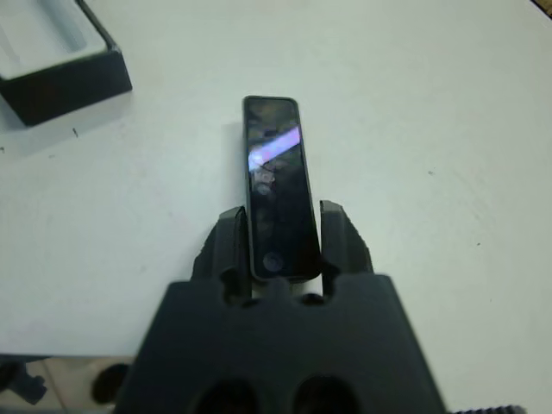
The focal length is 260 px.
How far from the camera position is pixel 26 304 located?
8.3cm

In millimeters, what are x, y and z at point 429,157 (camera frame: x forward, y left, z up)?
(150, -85, 38)

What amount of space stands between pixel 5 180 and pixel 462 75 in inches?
10.83

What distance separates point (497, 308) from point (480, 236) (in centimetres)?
3.7

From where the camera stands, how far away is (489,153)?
164mm

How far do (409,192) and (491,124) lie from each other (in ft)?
0.329

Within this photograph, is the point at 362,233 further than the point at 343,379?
Yes

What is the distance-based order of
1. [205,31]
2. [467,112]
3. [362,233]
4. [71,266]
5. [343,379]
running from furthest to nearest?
[467,112] > [205,31] > [362,233] > [71,266] > [343,379]

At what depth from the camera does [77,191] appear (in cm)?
10.0

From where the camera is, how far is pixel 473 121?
0.565ft

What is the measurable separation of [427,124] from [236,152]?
4.79 inches

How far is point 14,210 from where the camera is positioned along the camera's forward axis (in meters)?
0.092

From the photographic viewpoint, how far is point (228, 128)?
0.414ft

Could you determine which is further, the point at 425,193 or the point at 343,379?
the point at 425,193

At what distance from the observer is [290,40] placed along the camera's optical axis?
15.9 cm

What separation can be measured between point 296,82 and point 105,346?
152 millimetres

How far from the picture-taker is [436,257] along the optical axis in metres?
0.126

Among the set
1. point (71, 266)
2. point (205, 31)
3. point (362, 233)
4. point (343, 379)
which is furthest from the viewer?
point (205, 31)

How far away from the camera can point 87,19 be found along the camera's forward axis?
4.07 inches

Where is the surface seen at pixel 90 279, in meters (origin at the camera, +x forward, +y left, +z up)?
(0.090, 0.069, -0.021)

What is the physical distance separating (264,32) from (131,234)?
5.58 inches

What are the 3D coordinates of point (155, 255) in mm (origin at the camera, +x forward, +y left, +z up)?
(98, 50, -13)
